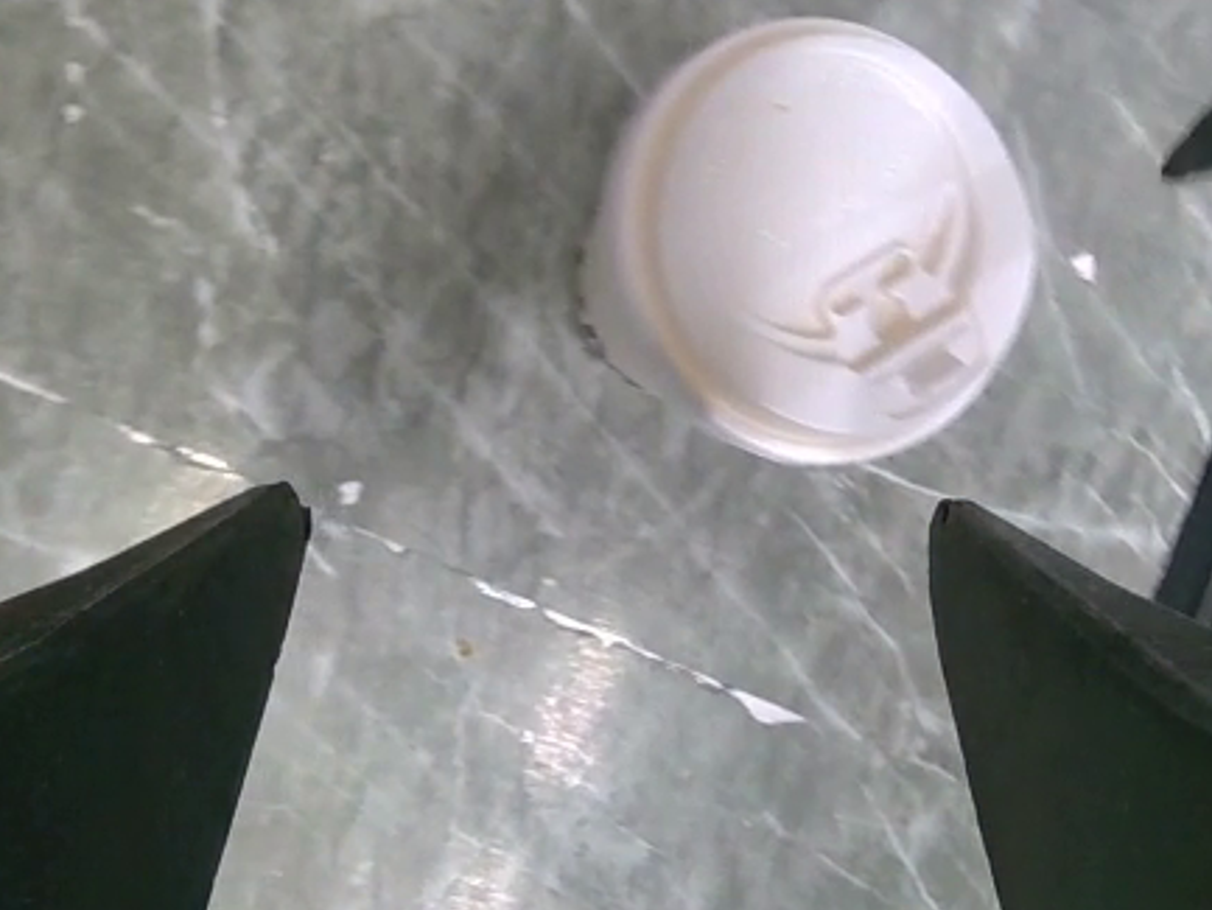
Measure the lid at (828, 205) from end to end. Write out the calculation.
True span ≈ 8.4 cm
Edge pixels: (780, 24), (894, 449)
Span in pixels = √((894 - 780)² + (449 - 24)²) = 440 px
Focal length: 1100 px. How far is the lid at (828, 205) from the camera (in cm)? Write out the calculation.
Distance = focal length · true span / span in pixels = 1100 · 8.4 / 440 = 21.0 cm
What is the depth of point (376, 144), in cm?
30.2
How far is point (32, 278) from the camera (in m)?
0.279
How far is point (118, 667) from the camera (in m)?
0.101
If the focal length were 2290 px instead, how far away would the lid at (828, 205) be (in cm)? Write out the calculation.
Distance = focal length · true span / span in pixels = 2290 · 8.4 / 440 = 43.7 cm
